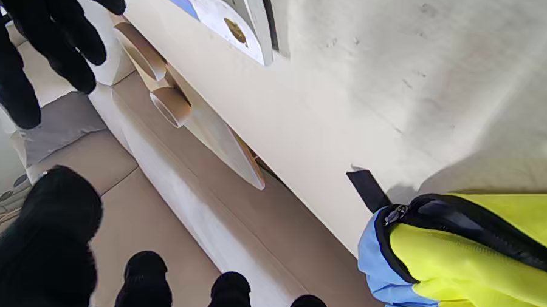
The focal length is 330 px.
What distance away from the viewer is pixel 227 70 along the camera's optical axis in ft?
1.41

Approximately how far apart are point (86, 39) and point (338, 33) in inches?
6.61

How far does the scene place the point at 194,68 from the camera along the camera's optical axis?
1.843 ft

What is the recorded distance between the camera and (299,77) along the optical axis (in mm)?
286

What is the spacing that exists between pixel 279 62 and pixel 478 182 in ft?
0.58

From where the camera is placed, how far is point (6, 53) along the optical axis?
177 mm

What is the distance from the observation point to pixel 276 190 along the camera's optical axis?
611 millimetres

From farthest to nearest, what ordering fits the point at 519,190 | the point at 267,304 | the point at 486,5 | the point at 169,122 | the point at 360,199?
the point at 169,122 > the point at 267,304 > the point at 360,199 > the point at 519,190 > the point at 486,5

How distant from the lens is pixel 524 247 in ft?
0.45

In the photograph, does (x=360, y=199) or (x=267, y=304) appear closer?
(x=360, y=199)

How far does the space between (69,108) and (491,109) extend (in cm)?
85.8

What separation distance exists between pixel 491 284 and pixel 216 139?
57.8cm

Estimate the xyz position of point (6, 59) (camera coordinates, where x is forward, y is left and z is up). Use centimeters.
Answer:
(17.7, 15.4, 5.5)

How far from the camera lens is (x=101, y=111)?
0.76m

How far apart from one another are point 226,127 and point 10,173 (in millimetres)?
488

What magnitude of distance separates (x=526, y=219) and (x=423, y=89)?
79mm

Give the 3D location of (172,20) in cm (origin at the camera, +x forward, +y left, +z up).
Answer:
(48.7, 15.1, 19.8)

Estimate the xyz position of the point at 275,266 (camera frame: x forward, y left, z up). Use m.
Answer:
(0.524, -0.001, -0.179)

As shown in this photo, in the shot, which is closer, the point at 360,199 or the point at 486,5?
the point at 486,5

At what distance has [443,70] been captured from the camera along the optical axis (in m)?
0.17

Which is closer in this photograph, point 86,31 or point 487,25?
point 487,25

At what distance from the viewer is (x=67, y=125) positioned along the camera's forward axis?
743mm

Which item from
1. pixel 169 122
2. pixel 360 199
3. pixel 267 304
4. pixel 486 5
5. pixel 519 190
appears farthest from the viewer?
pixel 169 122
